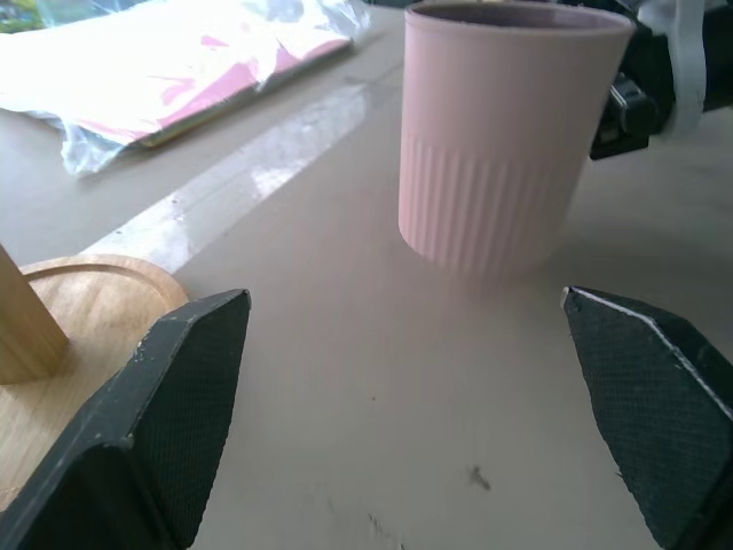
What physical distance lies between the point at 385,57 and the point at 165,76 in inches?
9.00

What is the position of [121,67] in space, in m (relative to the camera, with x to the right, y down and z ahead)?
(-0.212, -0.182, 0.389)

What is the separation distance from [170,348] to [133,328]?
0.144 m

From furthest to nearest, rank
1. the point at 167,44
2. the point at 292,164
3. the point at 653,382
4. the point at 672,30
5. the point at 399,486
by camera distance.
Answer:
the point at 167,44 → the point at 292,164 → the point at 672,30 → the point at 399,486 → the point at 653,382

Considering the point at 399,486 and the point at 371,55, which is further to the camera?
the point at 371,55

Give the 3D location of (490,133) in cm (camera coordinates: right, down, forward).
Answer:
(4.5, -5.2, 16.4)

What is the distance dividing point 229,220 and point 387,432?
0.163 m

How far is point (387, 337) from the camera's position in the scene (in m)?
0.204

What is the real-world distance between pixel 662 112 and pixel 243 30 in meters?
0.421

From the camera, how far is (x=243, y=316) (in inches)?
3.87

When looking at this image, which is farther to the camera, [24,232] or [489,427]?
[24,232]

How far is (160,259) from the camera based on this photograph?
243 millimetres

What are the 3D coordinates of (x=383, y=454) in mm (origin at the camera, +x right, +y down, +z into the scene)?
(6, 64, 163)

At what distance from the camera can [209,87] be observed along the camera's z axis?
38.1 centimetres

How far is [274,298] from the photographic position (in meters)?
0.221

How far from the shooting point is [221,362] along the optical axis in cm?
8.3

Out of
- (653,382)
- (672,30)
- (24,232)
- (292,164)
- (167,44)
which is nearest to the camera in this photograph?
(653,382)

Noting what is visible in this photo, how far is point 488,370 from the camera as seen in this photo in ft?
0.627

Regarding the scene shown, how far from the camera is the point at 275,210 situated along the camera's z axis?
28.0 cm

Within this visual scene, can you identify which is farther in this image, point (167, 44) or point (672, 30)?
point (167, 44)

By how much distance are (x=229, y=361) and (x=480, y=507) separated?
10.8cm

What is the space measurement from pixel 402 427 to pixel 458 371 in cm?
3.6

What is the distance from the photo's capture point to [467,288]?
0.227 m
